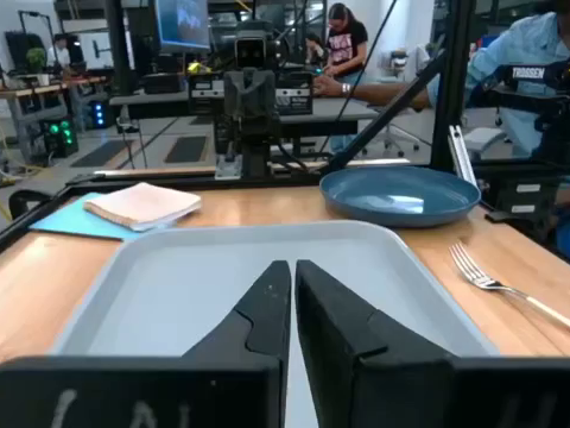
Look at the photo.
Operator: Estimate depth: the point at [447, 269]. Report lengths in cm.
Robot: 46.4
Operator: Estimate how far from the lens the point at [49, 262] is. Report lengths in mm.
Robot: 480
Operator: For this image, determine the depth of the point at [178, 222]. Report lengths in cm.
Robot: 59.8
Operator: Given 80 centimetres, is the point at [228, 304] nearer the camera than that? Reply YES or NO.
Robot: YES
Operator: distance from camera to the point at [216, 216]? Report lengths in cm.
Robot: 61.9
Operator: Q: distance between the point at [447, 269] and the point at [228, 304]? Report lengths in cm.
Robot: 25.9
